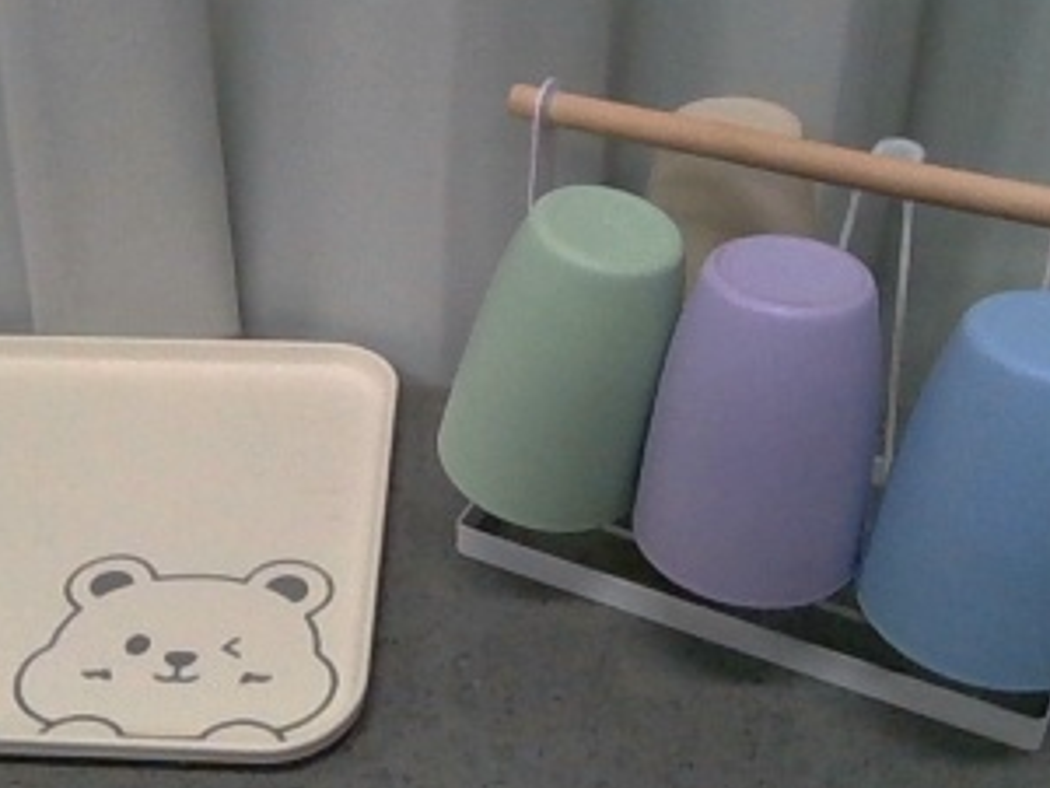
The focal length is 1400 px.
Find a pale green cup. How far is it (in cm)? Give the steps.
Pixel: (547, 415)
Opposite edges: (521, 523), (605, 186)
Apparent size = √((605 − 521)² + (523 − 186)²) = 347 px
Real size ≈ 12.4 cm
Depth = focal length × real size ÷ apparent size = 1400 × 12.4 ÷ 347 = 50.0 cm
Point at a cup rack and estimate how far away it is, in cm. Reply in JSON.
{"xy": [820, 642], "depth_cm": 49.9}
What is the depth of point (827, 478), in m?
0.442
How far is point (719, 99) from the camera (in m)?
0.582
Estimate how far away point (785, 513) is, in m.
0.447
